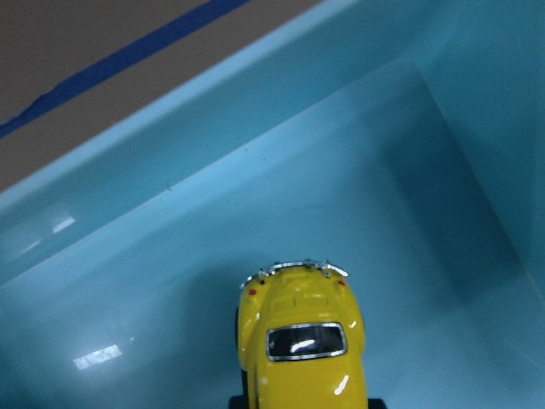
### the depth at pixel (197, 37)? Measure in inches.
7.9

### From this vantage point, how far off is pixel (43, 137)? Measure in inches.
7.9

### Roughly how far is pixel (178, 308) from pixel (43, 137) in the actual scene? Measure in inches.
4.4

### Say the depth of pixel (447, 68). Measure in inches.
7.7

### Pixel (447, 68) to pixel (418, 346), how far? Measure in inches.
5.7

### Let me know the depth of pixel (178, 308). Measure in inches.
8.2

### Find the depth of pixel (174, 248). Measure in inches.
8.1

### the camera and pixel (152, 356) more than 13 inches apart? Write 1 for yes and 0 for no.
0

